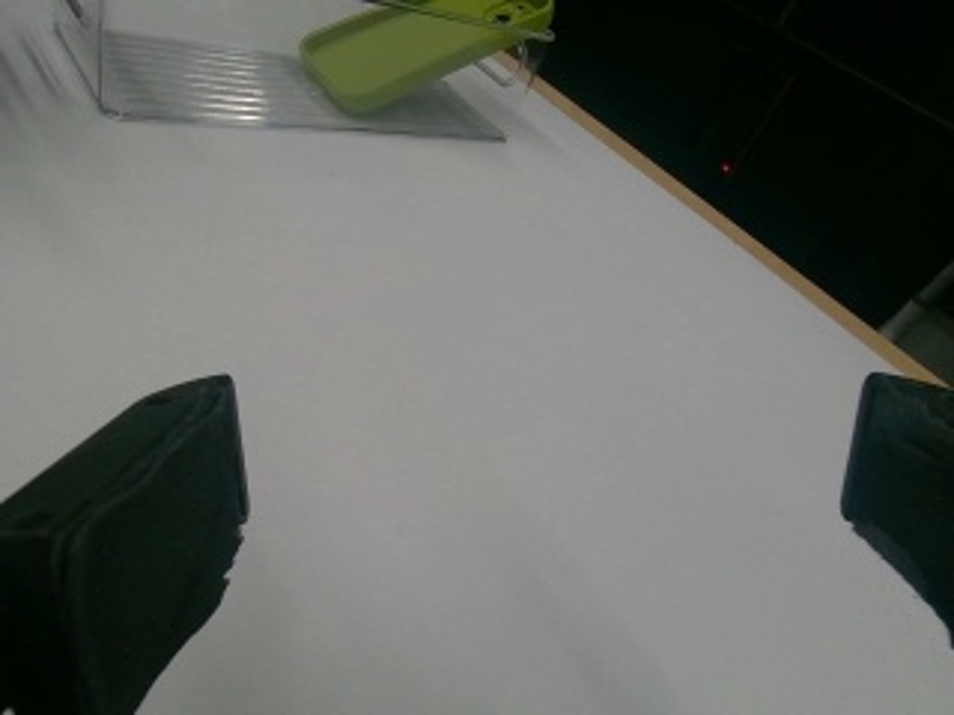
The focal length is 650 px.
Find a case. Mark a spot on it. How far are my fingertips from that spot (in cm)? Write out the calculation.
Where the fingertips would meet: at (539, 394), depth ≈ 11.2 cm
Case: at (380, 67), depth ≈ 38.5 cm
Ahead = object depth − fingertip depth = 38.5 − 11.2 = 27.3 cm
Right of the fingertips ≈ -7.3 cm
Down from the fingertips ≈ -17.9 cm
Distance = √(ahead² + right² + down²) = √(27.3² + (-7.3)² + (-17.9)²) = 33.5 cm
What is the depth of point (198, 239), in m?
0.247
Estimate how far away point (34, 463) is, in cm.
16.1
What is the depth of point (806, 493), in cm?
27.4
